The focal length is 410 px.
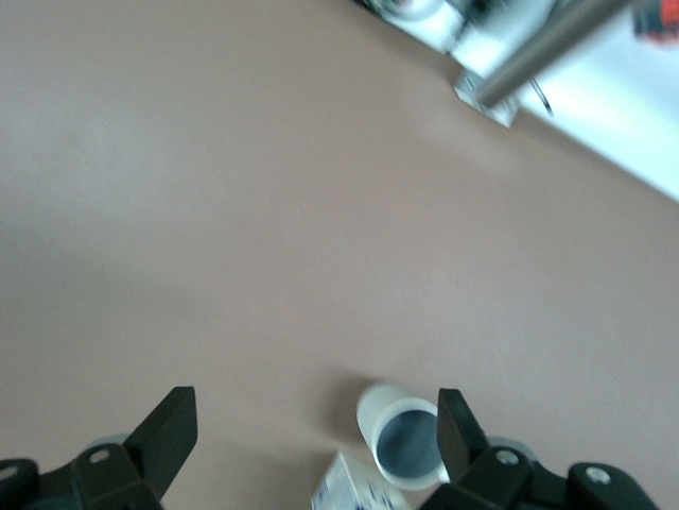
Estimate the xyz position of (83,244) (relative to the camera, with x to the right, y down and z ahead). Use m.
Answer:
(-0.286, -0.016, 0.449)

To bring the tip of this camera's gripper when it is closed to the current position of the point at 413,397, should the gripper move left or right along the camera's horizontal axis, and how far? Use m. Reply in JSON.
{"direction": "right", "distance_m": 0.084}

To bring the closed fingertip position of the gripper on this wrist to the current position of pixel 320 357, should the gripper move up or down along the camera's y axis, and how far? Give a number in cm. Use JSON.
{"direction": "down", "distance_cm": 5.3}

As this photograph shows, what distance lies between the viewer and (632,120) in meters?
0.541

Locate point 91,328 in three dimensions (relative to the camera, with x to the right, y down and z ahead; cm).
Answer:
(-27.6, 7.6, 44.8)

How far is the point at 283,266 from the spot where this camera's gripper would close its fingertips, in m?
0.328

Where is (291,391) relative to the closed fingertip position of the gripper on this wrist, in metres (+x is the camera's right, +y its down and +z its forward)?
(-0.050, 0.092, 0.316)

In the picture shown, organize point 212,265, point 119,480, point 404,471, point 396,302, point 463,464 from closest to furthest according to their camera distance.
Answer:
point 119,480 < point 463,464 < point 404,471 < point 212,265 < point 396,302

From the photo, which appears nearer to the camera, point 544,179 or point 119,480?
point 119,480

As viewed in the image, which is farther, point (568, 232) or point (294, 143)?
point (568, 232)

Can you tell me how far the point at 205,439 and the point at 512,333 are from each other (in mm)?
395

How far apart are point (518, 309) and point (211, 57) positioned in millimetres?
485

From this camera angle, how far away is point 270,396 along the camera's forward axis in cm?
47.7

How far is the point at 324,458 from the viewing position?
0.485 meters

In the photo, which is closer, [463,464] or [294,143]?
[463,464]

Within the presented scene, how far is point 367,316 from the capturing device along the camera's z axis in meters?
0.497

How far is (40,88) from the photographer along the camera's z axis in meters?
0.446

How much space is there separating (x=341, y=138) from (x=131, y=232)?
0.867ft

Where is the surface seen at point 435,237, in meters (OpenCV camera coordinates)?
(0.115, -0.027, 0.512)

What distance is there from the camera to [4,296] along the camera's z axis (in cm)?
43.6

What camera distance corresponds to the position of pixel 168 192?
0.464 m

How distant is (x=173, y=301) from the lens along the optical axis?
462 mm

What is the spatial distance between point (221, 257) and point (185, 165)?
11.3 cm

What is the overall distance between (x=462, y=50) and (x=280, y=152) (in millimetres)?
264

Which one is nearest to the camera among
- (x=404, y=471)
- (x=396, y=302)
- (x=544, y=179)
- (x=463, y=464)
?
(x=463, y=464)

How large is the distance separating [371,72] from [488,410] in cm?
44.6

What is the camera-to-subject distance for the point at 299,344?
19.03 inches
